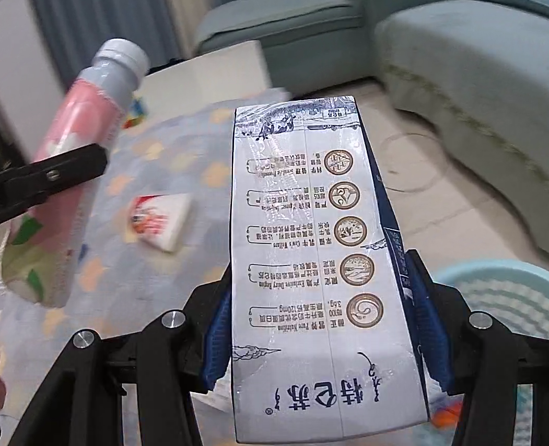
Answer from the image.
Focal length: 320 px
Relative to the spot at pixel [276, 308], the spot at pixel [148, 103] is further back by 73 cm.
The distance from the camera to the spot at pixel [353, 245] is 10 cm.
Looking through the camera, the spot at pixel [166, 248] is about 37 cm away.
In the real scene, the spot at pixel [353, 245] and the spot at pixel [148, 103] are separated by 89 cm, point to point.
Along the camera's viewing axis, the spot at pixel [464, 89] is 68 cm out.
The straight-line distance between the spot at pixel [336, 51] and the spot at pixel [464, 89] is 69 cm.
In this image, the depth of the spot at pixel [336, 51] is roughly 120 cm.
